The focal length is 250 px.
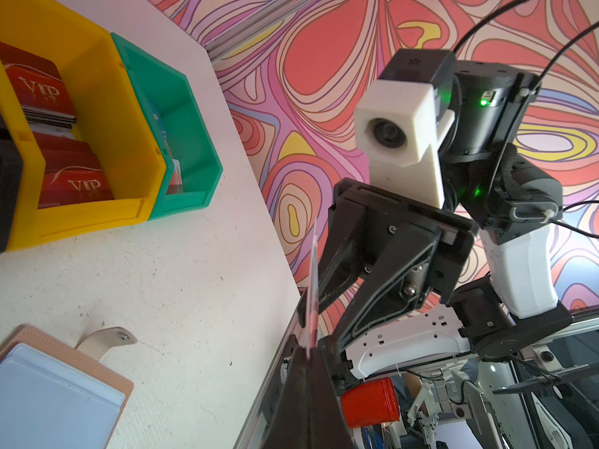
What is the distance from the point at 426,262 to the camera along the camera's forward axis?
15.6 centimetres

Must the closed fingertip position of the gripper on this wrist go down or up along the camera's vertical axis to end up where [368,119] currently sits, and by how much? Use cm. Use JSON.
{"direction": "up", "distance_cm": 9.6}

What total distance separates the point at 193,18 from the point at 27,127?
63.1 cm

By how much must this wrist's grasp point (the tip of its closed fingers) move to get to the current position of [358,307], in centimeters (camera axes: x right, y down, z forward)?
(3.1, -0.7, 4.3)

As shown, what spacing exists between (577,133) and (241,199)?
82.0cm

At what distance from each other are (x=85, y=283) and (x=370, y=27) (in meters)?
0.79

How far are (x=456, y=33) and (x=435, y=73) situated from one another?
0.72 m

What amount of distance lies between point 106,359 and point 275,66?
2.431 feet

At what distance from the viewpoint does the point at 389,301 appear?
16.9 cm

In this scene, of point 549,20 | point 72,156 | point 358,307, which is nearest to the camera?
point 358,307

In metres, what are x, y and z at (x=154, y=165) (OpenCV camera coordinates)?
(-0.152, -0.058, 0.266)

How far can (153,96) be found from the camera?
373 millimetres

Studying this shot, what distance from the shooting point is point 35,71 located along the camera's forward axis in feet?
0.78

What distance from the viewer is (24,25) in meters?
0.22

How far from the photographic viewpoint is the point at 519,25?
0.59 metres

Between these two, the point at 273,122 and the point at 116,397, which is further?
the point at 273,122

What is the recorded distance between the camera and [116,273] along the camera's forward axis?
0.27 meters

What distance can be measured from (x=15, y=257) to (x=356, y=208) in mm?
264

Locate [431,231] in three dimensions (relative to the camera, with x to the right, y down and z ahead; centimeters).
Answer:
(7.9, 0.4, 14.8)

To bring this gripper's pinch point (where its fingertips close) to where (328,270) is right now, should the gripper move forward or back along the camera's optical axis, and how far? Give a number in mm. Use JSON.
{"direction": "forward", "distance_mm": 57}

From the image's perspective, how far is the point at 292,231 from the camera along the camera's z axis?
0.79 metres

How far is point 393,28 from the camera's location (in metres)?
0.64

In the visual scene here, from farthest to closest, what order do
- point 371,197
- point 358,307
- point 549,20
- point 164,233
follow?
point 549,20, point 164,233, point 371,197, point 358,307

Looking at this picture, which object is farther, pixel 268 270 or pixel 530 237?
pixel 268 270

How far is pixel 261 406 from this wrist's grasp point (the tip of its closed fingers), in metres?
0.40

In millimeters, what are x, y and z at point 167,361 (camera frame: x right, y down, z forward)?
(-150, 146, 292)
